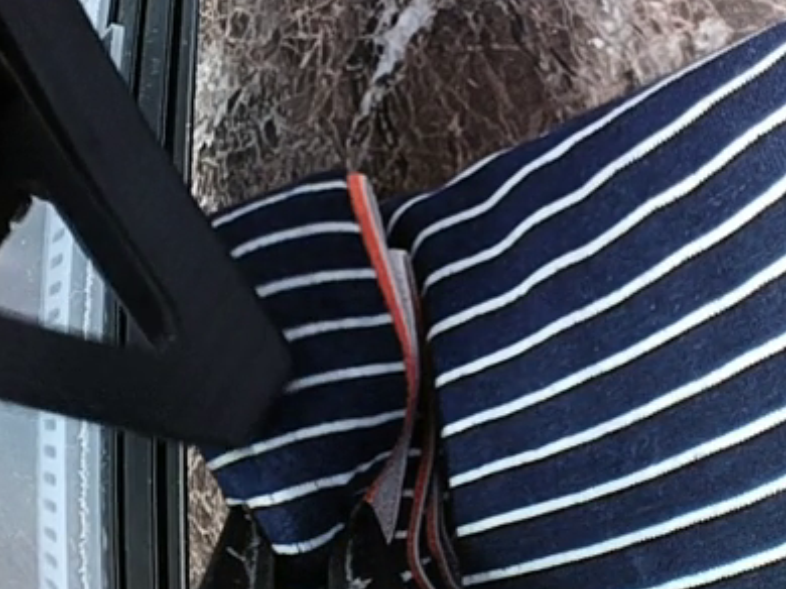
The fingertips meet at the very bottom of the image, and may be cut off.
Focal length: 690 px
distance from fingertips to the striped cloth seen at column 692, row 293 (centimetres)?
~7 cm
